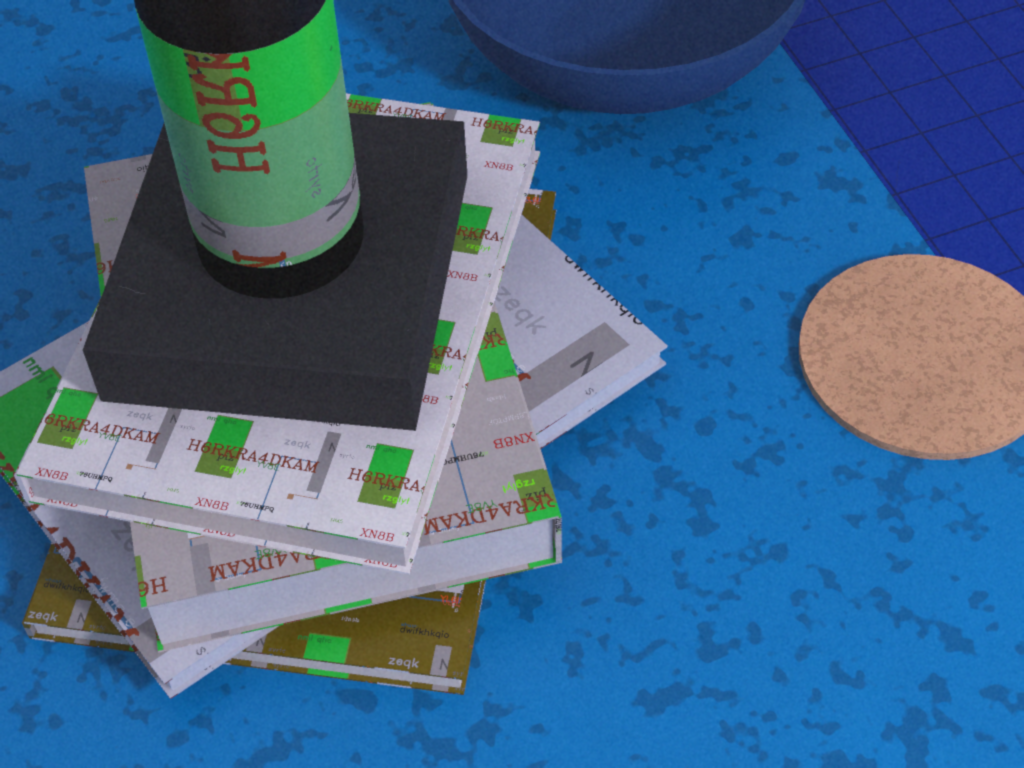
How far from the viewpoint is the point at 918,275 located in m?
0.67

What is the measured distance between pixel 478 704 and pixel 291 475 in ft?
0.32

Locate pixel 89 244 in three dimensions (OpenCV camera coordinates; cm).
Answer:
(-16.9, -5.6, 69.4)

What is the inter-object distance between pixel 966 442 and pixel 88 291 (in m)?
0.34

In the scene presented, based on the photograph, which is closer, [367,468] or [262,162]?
[262,162]

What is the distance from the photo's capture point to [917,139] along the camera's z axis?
2.354 ft

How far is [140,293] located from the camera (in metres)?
0.55

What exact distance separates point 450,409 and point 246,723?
12.2cm

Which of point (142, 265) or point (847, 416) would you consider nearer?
point (142, 265)

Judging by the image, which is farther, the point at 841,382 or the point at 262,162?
the point at 841,382

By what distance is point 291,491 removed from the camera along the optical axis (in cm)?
53.8

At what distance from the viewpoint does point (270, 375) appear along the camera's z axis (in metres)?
0.54

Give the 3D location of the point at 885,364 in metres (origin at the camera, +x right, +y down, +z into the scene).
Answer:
(0.138, -0.007, 0.642)

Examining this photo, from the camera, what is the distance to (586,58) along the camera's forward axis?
0.75 m

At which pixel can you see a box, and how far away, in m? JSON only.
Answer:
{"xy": [304, 339], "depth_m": 0.538}

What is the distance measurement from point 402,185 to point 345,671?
16.2 centimetres

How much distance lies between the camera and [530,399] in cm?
61.3

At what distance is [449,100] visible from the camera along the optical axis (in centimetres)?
73.9
